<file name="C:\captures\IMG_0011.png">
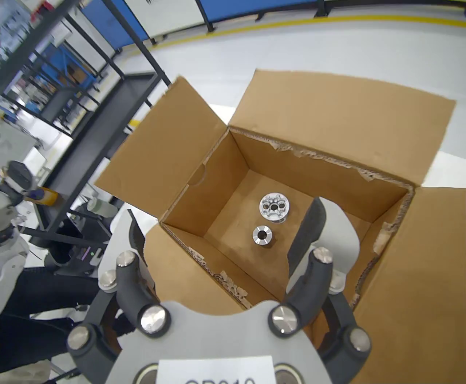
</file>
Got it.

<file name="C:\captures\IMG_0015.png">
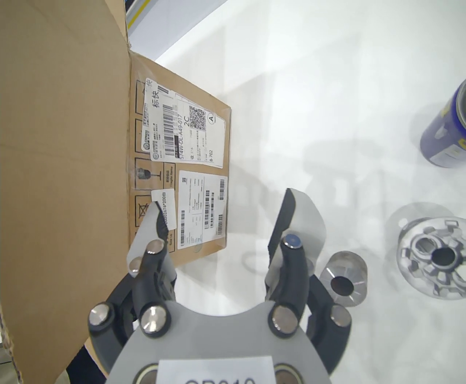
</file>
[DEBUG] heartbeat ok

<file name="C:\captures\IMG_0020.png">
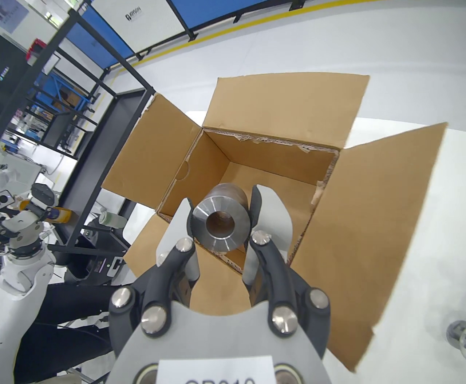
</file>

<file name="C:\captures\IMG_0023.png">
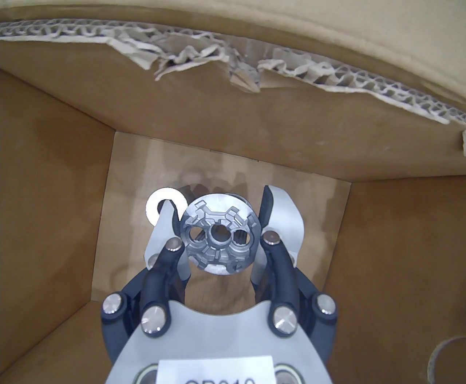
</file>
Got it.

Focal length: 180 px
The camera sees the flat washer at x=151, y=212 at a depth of 0.16 metres.
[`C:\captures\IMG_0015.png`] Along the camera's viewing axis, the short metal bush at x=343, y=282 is 0.15 metres out.
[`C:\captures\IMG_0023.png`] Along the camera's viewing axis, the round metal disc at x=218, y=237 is 0.11 metres out.
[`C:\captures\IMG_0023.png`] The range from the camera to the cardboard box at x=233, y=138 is 0.14 metres.
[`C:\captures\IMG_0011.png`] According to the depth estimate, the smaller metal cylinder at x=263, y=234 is 0.35 metres from the camera.
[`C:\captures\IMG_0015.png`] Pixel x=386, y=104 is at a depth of 0.16 metres.
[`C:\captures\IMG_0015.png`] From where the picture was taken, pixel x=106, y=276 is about 0.14 metres away.
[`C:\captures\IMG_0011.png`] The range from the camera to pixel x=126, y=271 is 0.07 metres.
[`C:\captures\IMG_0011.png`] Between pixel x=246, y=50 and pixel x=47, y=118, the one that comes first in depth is pixel x=47, y=118.
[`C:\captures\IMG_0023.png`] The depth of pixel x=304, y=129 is 0.10 metres.
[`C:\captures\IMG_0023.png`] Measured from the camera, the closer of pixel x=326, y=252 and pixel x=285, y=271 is pixel x=285, y=271.
